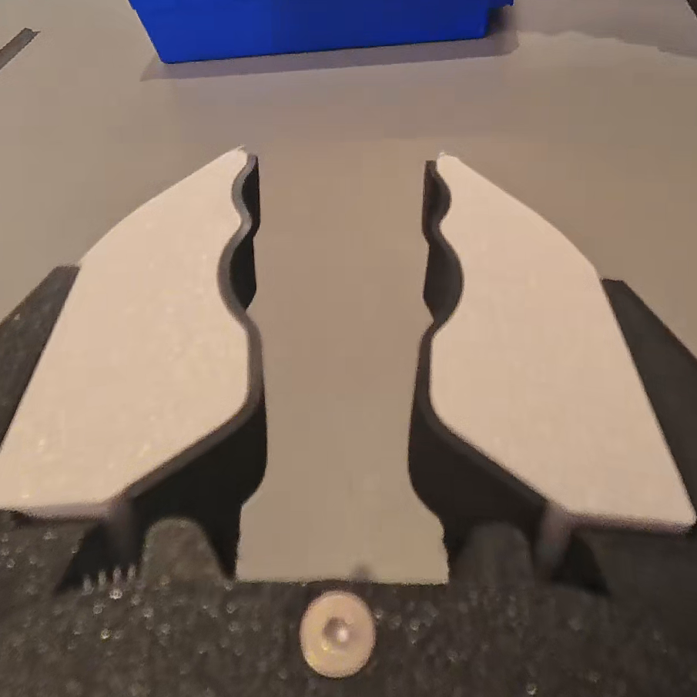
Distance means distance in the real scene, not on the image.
The spot at column 242, row 45 and the spot at column 237, row 472: distance? Answer in a sentence.
Answer: The distance is about 45.6 cm.
I'm wondering how far the spot at column 189, row 21 is from the spot at column 415, row 192. Answer in a sentence.
Answer: They're about 24.8 cm apart.
Say the depth of the spot at column 189, row 21. Tell me briefly.
Answer: About 43.4 cm.
The spot at column 415, row 192 and the spot at column 242, row 45: which of them is farther from the lens? Tell me briefly.
Answer: Looks like the spot at column 242, row 45.
